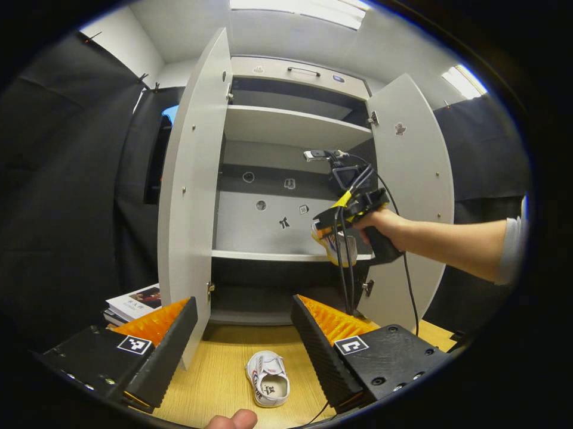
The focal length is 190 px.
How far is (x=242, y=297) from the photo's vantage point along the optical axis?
1.811 feet

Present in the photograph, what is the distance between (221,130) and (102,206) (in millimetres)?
695

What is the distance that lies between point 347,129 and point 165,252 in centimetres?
59.9

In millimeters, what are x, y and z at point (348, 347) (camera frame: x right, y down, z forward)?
(35, 72, 67)

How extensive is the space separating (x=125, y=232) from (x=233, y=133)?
2.424ft

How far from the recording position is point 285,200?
71.6cm

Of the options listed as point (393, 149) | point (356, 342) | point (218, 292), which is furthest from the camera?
point (218, 292)

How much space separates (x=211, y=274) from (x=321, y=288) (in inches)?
16.62

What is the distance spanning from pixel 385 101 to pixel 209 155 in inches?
20.87

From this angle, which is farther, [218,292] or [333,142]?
[333,142]

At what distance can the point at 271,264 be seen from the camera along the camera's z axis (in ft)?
2.26

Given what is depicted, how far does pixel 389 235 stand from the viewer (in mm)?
277

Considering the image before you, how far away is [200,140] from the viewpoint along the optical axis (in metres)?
0.25

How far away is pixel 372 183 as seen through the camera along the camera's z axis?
546mm

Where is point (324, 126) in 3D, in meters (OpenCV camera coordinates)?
(0.130, -0.308, 0.532)

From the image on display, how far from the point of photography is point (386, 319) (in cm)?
37.4

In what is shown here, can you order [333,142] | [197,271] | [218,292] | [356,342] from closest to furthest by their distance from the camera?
1. [356,342]
2. [197,271]
3. [218,292]
4. [333,142]

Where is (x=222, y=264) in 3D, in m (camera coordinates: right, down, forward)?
(-0.230, 0.211, 0.653)

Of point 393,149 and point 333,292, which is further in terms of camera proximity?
point 333,292

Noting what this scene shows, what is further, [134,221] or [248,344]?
[134,221]

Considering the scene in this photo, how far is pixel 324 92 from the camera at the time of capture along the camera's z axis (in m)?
0.52

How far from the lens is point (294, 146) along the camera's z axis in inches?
28.38

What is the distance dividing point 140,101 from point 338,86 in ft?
3.56
